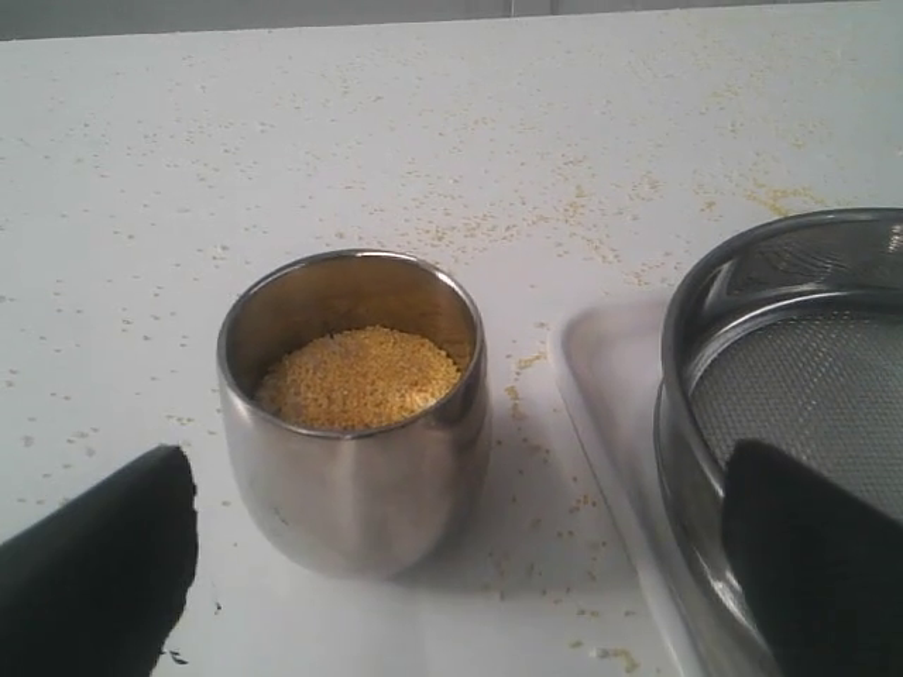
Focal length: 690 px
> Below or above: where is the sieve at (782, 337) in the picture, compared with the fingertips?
above
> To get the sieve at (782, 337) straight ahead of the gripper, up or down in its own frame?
down
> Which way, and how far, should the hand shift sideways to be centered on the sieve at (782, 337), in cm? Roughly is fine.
13 cm right
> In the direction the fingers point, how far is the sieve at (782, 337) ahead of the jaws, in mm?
152 mm
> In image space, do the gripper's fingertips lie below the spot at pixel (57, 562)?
no
